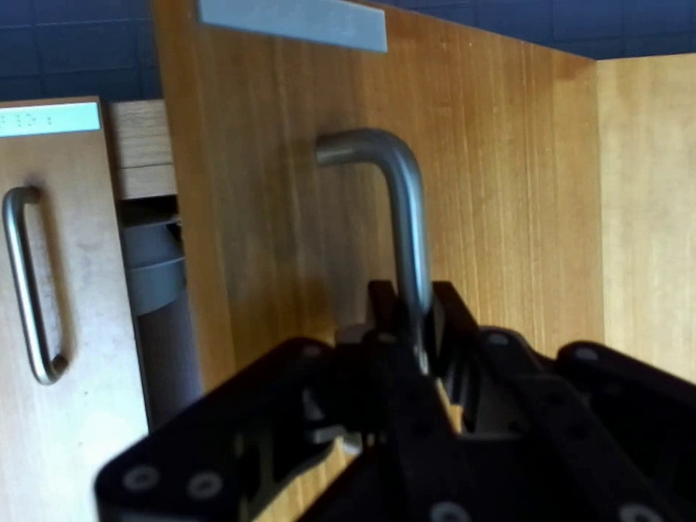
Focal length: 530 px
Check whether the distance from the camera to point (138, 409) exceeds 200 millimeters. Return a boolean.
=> True
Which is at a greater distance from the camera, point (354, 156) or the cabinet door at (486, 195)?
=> the cabinet door at (486, 195)
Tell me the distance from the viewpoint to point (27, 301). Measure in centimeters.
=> 25.2 centimeters from the camera.
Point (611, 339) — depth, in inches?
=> It's roughly 14.7 inches from the lens.
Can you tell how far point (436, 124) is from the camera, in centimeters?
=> 21.3 centimeters from the camera.
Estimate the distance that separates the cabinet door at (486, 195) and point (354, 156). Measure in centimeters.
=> Estimated: 10.6 centimeters.
